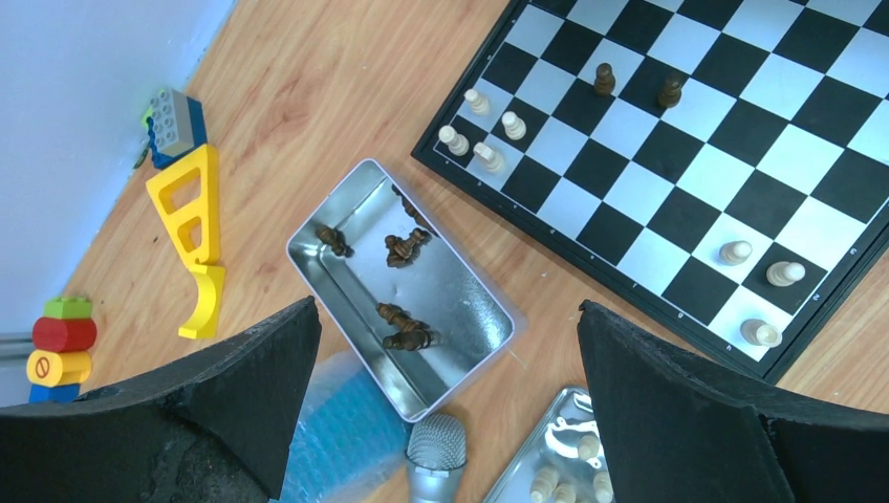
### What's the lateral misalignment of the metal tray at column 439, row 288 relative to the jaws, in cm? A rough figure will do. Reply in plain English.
Centering the tool tip on the metal tray at column 439, row 288 calls for a sideways translation of 1 cm to the left.

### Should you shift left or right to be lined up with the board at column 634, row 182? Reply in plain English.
Relative to the end effector, the board at column 634, row 182 falls on the right.

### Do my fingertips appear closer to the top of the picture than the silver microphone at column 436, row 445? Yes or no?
Yes.

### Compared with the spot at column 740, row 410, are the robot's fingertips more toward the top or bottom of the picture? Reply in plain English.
The robot's fingertips are closer to the top edge than the spot at column 740, row 410.

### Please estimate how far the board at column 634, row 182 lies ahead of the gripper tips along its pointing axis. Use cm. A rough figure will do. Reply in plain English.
For the fingertips to be even with the board at column 634, row 182, the arm must advance 17 cm.

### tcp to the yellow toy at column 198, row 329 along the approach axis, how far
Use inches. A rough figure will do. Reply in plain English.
Along where the gripper points, the separation between its tips and the yellow toy at column 198, row 329 is 6 in.

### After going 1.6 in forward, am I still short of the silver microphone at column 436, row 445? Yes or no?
no

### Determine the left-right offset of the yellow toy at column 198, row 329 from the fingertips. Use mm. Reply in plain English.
The left/right gap between the gripper fingers and the yellow toy at column 198, row 329 measures 258 mm to the left.

